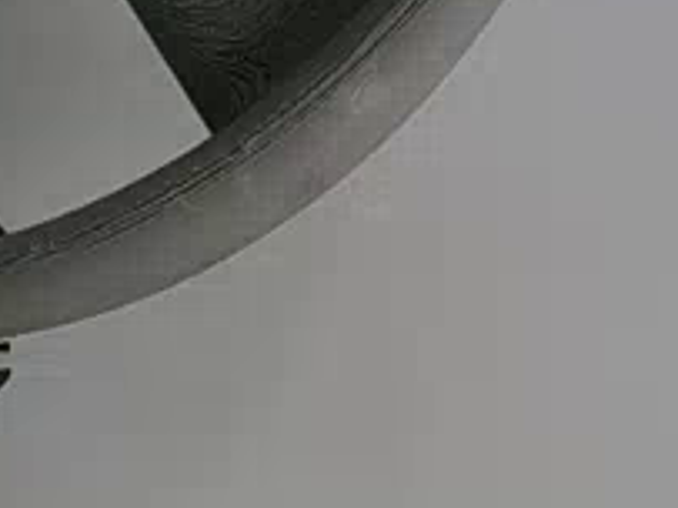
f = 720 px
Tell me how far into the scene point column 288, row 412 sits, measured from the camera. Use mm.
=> About 271 mm
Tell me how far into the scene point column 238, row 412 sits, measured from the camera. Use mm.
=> About 271 mm
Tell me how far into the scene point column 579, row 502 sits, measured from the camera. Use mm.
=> About 269 mm
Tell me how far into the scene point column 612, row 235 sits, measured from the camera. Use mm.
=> About 269 mm
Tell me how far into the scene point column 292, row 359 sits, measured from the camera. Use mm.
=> About 271 mm
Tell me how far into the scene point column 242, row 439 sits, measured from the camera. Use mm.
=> About 271 mm
